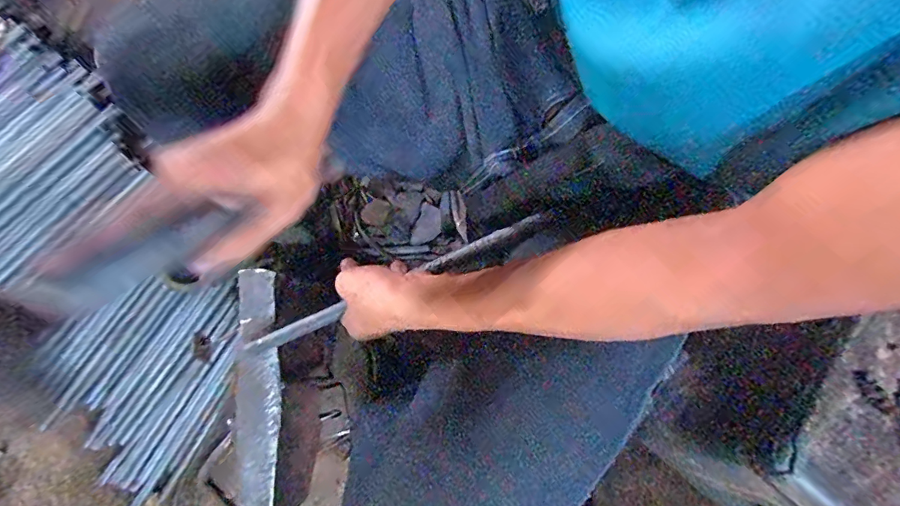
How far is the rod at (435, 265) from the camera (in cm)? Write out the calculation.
Edges: (244, 353), (550, 216)
Real size: about 31.6 cm
Apparent size = sqrt((550 - 244)^2 + (353 - 216)^2) = 335 px
Focal length: about 460 px
Distance = focal length * real size / apparent size = 460 * 31.6 / 335 = 43.4 cm
